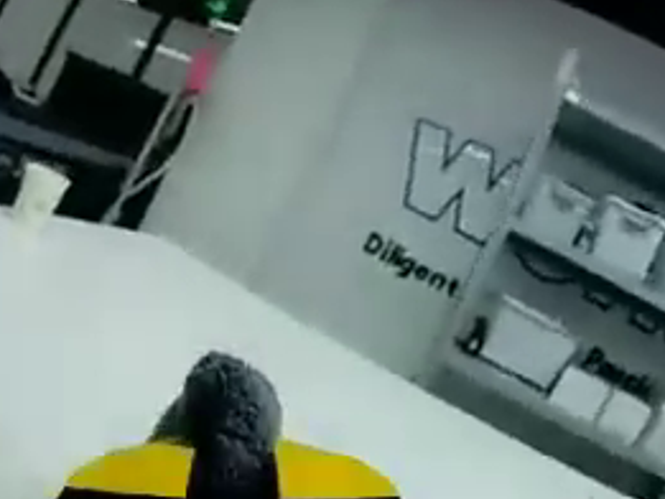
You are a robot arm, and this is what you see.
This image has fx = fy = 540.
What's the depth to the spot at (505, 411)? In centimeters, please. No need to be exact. 243
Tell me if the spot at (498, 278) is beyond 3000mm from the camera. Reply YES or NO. NO
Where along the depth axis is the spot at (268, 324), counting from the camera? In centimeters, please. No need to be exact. 92
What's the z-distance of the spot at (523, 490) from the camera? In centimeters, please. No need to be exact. 71
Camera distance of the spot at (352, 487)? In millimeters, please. 94
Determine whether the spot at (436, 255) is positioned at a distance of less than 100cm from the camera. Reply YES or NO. NO
